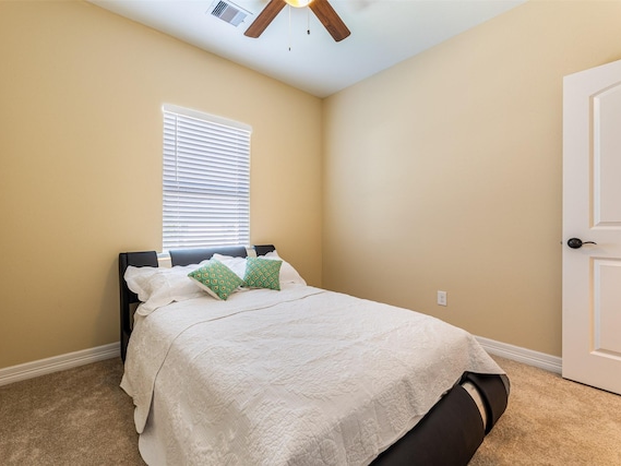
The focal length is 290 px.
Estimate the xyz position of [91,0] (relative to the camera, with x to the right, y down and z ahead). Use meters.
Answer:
(-1.66, -1.76, 2.13)

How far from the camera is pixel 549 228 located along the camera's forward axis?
217 centimetres

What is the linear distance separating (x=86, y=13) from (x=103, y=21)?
10cm

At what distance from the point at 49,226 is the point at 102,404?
1.29m

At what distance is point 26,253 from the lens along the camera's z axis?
6.38 ft

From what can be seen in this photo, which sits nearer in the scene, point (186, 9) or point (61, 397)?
point (61, 397)

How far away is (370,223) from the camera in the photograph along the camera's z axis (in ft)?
10.7

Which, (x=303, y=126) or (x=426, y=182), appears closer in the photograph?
(x=426, y=182)

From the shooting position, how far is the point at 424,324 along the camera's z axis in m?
1.54

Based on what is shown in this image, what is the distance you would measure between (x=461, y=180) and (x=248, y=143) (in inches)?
83.5

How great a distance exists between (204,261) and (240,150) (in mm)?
1247

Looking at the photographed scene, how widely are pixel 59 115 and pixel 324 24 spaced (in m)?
2.01

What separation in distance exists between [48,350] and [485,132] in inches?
149

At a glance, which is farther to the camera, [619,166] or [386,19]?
[386,19]

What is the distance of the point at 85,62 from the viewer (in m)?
2.14

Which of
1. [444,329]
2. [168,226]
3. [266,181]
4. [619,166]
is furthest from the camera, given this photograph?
[266,181]

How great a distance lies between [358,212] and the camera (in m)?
3.39

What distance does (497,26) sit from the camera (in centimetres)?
237

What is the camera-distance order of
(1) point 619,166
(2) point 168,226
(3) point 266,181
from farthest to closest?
(3) point 266,181
(2) point 168,226
(1) point 619,166

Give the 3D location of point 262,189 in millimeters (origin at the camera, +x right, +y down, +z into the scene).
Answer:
(-541, -489, 3204)

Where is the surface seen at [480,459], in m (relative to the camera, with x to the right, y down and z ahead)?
(0.77, 1.03, 1.34)

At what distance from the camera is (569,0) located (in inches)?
81.0

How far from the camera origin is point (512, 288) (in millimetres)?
2352
